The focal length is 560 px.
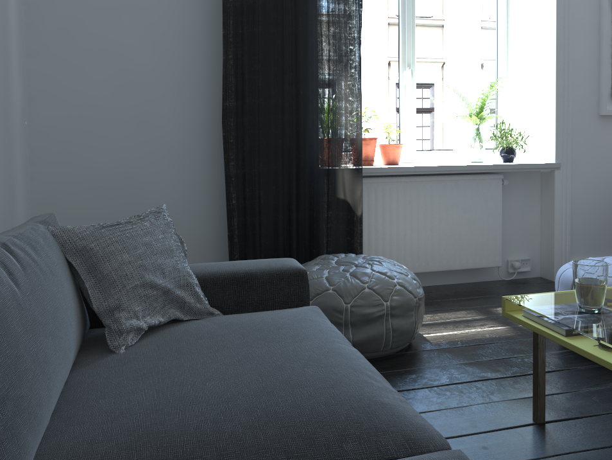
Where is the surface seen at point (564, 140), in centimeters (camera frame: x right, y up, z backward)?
(167, 57, -360)

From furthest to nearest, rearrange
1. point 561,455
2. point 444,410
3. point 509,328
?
1. point 509,328
2. point 444,410
3. point 561,455

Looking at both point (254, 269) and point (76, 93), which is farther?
point (76, 93)

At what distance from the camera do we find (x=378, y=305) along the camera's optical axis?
2.37 meters

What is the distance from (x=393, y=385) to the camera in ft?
7.19

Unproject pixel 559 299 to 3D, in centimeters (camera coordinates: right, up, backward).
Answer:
(331, -90, -754)

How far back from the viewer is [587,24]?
140 inches

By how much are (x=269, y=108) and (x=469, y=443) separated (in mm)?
1892

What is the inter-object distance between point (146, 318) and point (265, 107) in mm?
1646

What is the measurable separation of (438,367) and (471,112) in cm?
202

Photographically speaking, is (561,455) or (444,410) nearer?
(561,455)

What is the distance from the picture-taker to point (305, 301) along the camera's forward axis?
1.98 meters

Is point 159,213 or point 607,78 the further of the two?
point 607,78

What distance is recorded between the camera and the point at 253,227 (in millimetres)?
3016

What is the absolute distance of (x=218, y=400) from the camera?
120cm

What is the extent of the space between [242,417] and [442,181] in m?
2.62

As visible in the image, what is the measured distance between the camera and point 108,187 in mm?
2984

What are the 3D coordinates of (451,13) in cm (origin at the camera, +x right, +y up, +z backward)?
(102, 151, -383)

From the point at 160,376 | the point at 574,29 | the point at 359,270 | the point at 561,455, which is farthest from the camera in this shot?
the point at 574,29

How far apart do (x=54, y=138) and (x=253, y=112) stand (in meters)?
1.03

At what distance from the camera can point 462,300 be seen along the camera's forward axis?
331 cm

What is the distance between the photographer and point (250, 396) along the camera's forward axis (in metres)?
1.21

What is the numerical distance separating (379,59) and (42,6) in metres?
2.09
